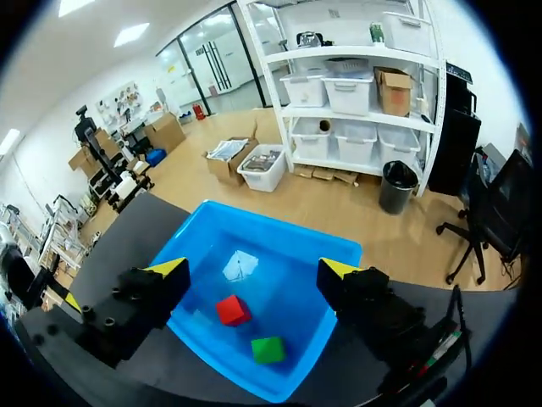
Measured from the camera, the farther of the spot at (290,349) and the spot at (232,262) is the spot at (232,262).
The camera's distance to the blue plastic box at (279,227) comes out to 19.8 cm.
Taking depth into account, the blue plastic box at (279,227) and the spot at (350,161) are 117.3 cm apart.
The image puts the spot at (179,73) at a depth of 303.4 cm.
